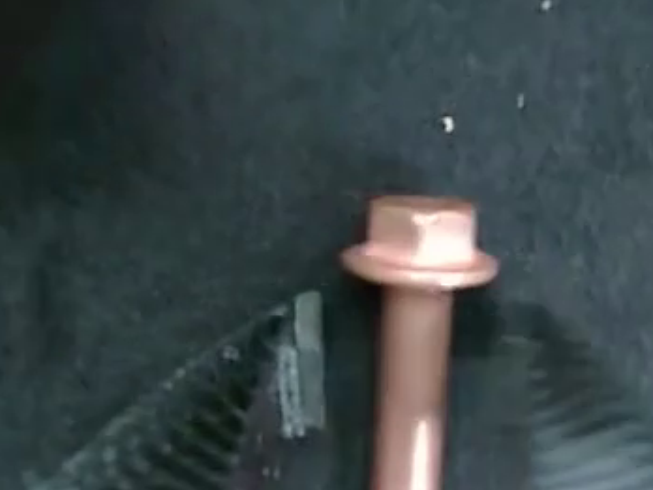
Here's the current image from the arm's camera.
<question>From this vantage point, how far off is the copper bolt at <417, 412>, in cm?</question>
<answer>It's roughly 12 centimeters from the lens.</answer>
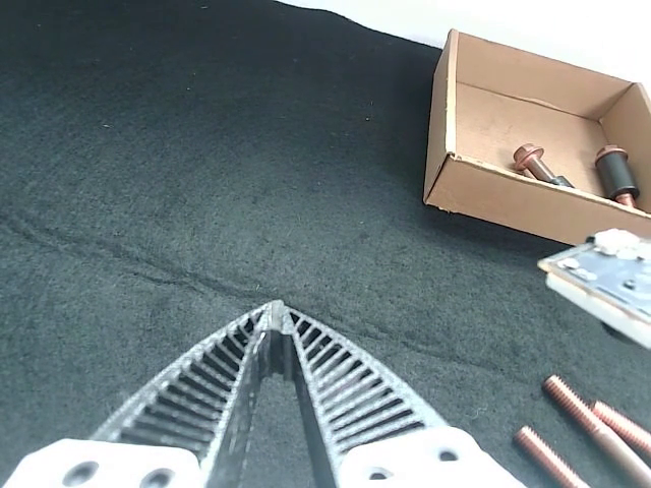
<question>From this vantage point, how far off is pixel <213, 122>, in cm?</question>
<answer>It's roughly 28 centimeters from the lens.</answer>
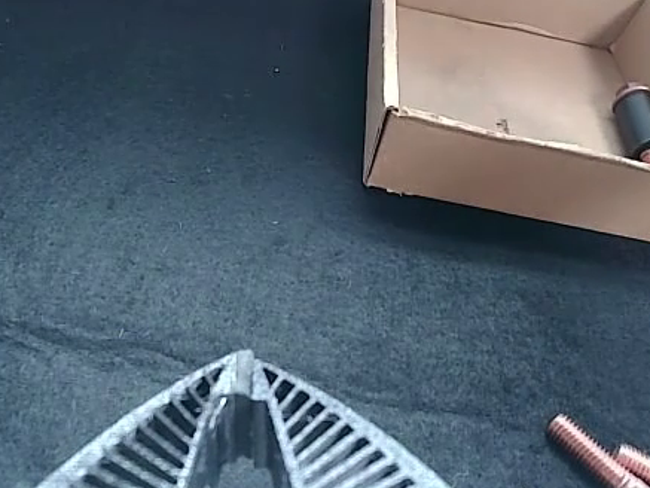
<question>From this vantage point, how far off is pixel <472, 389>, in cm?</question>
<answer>It's roughly 23 centimeters from the lens.</answer>
